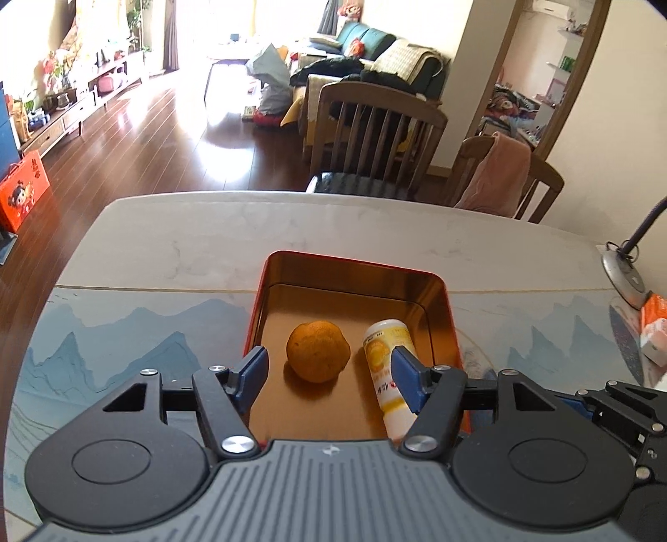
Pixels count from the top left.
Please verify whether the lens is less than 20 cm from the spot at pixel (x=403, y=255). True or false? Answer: false
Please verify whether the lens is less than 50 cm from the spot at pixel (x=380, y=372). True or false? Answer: true
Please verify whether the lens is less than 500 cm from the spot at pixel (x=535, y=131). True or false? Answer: true
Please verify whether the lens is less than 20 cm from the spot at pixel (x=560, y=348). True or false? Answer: false
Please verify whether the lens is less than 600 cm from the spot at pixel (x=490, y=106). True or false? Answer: true
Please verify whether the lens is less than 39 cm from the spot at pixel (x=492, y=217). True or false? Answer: false
